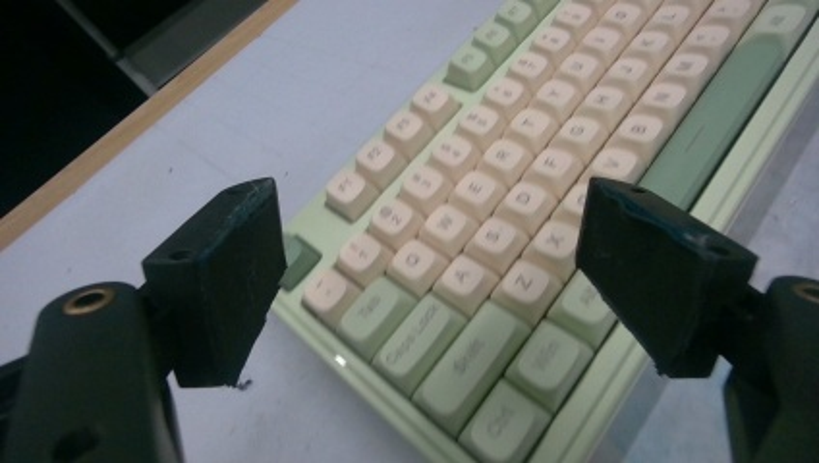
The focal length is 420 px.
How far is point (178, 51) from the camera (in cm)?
143.0
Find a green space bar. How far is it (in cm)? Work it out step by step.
Position in the image: (700, 141)
Endpoints: (700, 100), (742, 128)
Size in the image = √((742 - 700)² + (128 - 100)²) = 50 px
Real size ≈ 1.7 cm
Depth = focal length × real size / size in the image = 420 × 1.7 / 50 = 14.3 cm
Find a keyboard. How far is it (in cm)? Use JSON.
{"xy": [644, 91], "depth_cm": 17.2}
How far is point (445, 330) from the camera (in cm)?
13.6
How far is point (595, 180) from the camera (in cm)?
9.8
